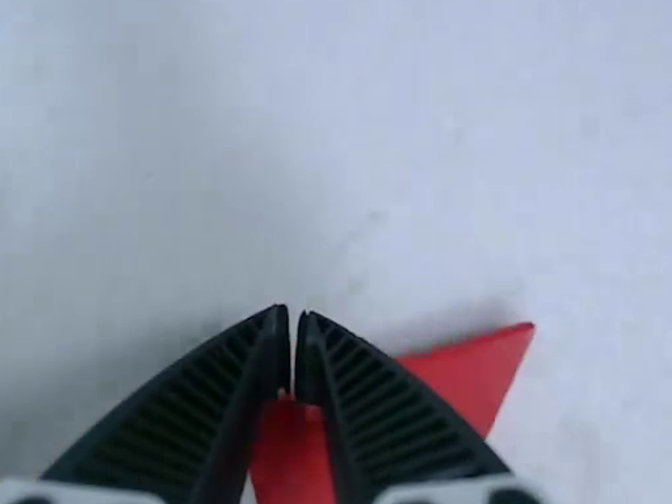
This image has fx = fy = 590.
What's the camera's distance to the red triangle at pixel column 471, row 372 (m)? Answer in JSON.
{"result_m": 0.140}
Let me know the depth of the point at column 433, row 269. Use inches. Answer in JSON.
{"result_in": 5.9}
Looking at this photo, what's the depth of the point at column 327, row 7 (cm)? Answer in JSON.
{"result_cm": 16.1}
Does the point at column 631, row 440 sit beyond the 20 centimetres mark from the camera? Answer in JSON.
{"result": false}
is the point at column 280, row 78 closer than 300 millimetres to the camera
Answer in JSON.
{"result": true}
